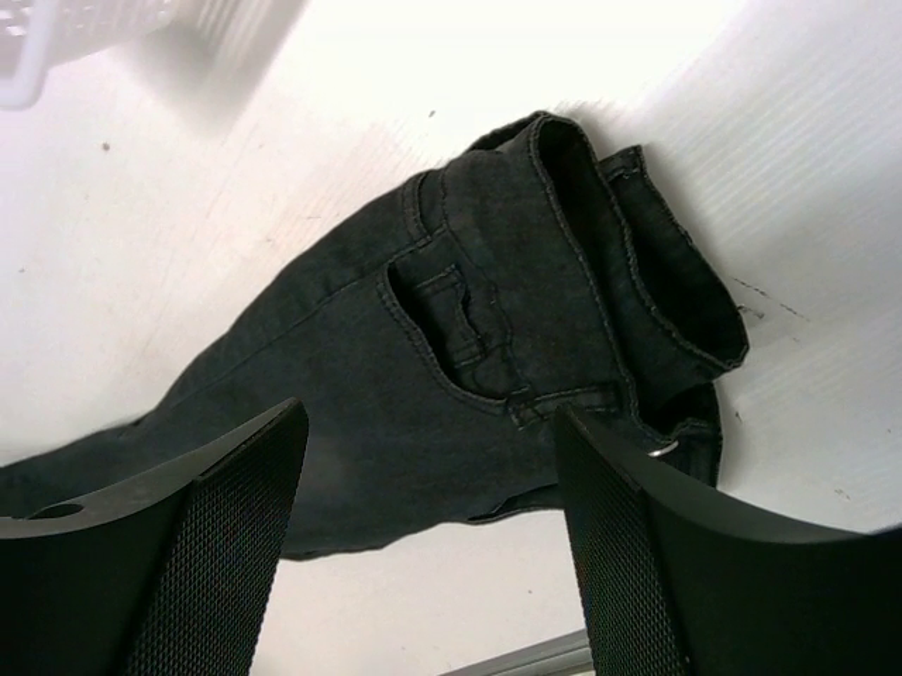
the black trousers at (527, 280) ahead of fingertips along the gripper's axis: 87 mm
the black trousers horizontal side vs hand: right
